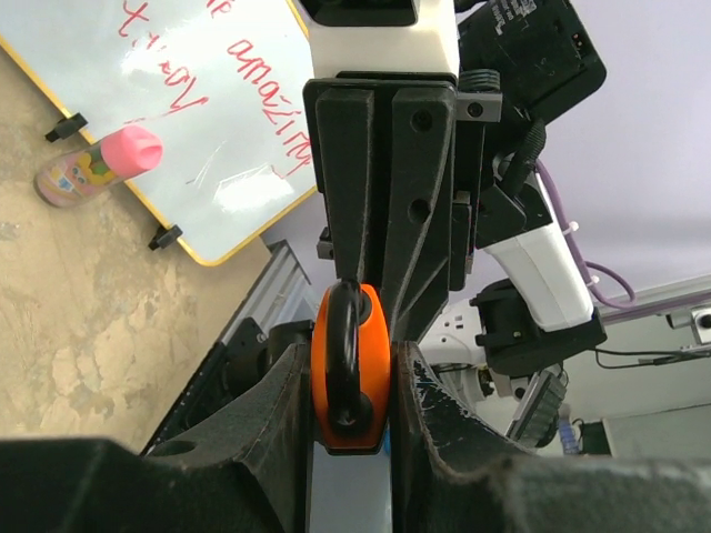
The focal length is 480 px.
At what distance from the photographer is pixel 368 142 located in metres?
0.179

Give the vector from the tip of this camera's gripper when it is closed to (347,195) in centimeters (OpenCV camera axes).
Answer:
(-0.4, -5.4, 3.9)

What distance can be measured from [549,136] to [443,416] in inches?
26.60

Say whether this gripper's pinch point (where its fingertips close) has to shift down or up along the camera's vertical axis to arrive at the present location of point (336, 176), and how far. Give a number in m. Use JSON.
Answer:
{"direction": "up", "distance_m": 0.061}

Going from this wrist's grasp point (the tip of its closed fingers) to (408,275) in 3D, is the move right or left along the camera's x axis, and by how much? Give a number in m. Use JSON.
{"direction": "right", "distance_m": 0.019}

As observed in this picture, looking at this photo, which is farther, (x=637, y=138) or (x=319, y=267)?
(x=319, y=267)

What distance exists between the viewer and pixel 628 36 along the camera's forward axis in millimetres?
583

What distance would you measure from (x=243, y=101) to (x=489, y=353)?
0.406 m

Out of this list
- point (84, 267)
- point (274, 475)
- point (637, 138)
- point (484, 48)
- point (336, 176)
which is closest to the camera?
point (274, 475)

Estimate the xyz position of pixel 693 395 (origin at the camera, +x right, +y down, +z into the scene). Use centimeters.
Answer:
(216.5, 82.8, 289.4)

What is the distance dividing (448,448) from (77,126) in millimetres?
551

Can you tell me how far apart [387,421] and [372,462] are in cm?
86.3

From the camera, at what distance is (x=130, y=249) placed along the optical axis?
56.4 cm

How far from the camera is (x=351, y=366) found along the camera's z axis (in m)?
0.115

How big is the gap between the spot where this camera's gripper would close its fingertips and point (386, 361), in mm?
26

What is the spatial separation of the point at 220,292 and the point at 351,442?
23.36 inches

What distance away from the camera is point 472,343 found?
0.507 meters

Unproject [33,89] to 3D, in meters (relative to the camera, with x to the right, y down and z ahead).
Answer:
(-0.330, -0.182, 0.509)

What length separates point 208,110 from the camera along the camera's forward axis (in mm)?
563

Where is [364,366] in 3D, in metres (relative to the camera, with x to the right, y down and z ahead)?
(0.003, 0.025, 0.120)

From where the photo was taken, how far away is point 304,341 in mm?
561

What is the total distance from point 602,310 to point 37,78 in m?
0.833

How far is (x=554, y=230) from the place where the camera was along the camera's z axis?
361mm

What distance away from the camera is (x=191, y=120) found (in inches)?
22.00

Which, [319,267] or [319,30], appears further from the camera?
[319,267]

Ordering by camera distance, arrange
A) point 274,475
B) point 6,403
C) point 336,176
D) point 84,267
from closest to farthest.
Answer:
point 274,475 → point 336,176 → point 6,403 → point 84,267

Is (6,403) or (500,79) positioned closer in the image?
(500,79)
